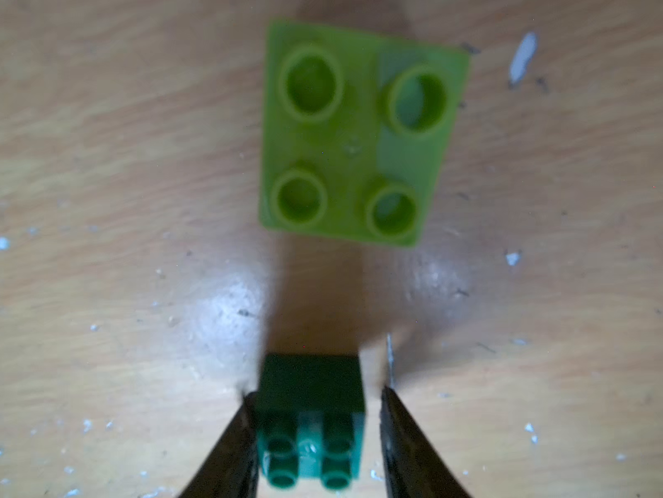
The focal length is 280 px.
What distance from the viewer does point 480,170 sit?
0.230 ft

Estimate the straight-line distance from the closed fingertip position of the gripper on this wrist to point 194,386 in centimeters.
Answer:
4.5

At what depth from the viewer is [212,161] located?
0.07 meters

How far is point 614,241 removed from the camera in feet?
0.26

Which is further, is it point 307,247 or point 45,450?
point 45,450

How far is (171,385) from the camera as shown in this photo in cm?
9.8

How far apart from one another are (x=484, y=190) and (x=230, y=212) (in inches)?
2.56

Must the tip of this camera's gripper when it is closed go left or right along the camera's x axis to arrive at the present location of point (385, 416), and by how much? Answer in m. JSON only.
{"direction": "right", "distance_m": 0.022}

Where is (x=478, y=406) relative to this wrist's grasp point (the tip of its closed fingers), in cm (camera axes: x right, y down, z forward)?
(5.9, 0.3, 1.0)

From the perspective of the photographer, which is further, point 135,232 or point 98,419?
point 98,419

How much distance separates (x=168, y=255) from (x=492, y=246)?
90 millimetres

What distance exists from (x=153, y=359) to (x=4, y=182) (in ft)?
0.20

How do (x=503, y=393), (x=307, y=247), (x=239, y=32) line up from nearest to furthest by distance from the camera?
1. (x=239, y=32)
2. (x=307, y=247)
3. (x=503, y=393)

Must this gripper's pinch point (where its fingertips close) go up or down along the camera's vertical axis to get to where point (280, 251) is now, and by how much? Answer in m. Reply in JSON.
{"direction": "up", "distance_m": 0.049}

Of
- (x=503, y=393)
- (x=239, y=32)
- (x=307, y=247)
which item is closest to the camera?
(x=239, y=32)

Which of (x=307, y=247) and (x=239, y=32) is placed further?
(x=307, y=247)

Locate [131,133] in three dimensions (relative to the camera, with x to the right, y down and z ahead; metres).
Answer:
(-0.048, -0.026, 0.063)

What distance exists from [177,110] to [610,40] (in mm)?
93

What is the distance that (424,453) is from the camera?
0.226ft

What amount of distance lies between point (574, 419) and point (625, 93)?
104 millimetres

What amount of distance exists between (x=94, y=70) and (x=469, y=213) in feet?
0.31

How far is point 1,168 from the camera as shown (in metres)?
0.07

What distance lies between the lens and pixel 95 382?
96 mm

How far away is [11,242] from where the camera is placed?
73 mm

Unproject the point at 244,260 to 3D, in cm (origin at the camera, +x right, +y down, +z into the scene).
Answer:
(-2.5, 0.3, 7.8)

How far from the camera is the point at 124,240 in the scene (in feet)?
0.24

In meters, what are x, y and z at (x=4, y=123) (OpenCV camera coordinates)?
(-0.078, -0.028, 0.061)
